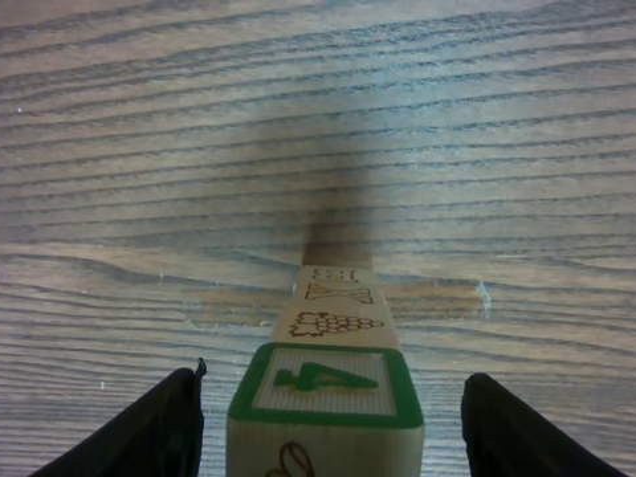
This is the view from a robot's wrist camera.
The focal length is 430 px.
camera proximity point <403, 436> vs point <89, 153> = point <403, 436>
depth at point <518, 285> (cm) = 17.8
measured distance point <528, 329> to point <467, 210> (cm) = 5.9
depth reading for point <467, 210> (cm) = 17.4
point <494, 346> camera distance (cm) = 18.3
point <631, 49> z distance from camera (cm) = 15.9
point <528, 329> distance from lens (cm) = 18.1
